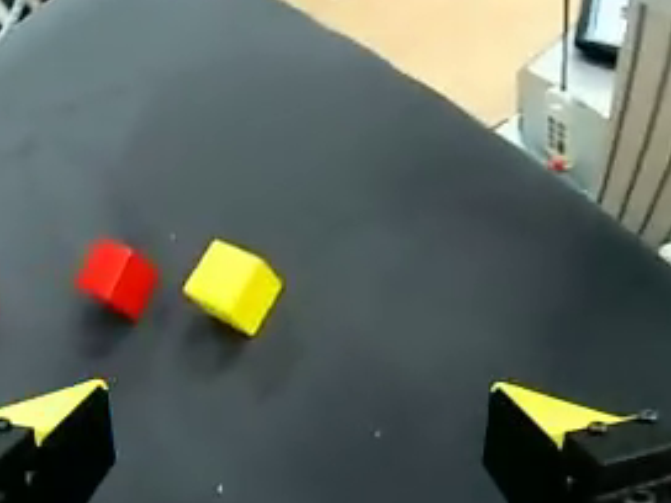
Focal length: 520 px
<question>Is the yellow cube near <235, 287> narrow enough for the fingers, given they open to 60 mm? Answer yes or no.</question>
<answer>Yes.</answer>
<question>To get to the red cube near <119, 277> in this view, which way must the yellow cube near <235, 287> slide, left or right?</question>
<answer>left</answer>
